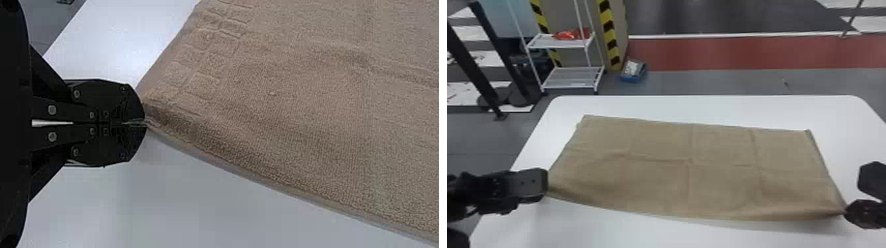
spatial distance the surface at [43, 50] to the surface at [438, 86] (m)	1.82
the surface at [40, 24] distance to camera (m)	1.48
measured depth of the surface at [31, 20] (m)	1.51
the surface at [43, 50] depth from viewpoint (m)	1.39
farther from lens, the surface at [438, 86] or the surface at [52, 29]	surface at [52, 29]
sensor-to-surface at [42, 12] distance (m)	1.53
